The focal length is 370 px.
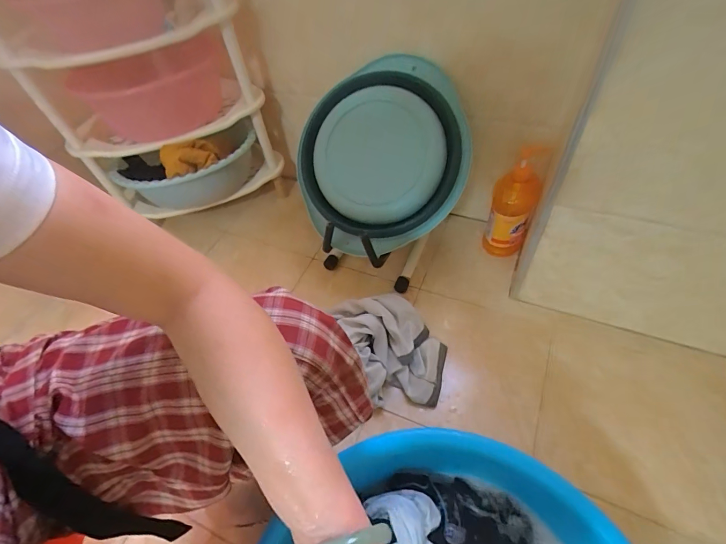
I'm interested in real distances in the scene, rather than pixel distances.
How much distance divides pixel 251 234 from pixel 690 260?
995 millimetres

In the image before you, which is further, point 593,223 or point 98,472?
point 593,223

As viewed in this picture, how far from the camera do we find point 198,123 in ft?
3.093

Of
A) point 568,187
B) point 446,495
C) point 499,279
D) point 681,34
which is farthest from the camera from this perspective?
point 499,279

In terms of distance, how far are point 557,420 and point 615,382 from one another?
148 millimetres

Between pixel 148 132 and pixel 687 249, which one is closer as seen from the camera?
pixel 687 249

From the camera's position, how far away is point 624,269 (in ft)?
2.153

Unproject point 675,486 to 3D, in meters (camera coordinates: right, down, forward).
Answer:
(0.510, 0.351, 0.598)

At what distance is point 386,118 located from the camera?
0.780m

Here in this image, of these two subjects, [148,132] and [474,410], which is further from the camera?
[148,132]

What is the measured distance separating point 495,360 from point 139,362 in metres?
0.636

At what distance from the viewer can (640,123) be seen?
50.4 cm

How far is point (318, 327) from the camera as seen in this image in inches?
13.80

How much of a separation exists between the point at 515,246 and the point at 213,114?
83.5 centimetres

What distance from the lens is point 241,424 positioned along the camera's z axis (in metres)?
0.265

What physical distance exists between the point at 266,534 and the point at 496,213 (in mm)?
733

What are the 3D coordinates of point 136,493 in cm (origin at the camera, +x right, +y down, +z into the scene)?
(-24.2, 23.8, 39.3)

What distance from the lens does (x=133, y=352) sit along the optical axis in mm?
341

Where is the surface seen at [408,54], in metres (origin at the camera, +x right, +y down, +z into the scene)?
(0.092, -0.441, 0.741)

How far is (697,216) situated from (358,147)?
0.606 m

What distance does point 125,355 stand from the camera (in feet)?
1.124

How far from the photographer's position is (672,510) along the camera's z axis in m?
0.575

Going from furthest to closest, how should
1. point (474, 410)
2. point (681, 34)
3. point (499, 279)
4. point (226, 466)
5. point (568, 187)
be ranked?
1. point (499, 279)
2. point (474, 410)
3. point (568, 187)
4. point (681, 34)
5. point (226, 466)
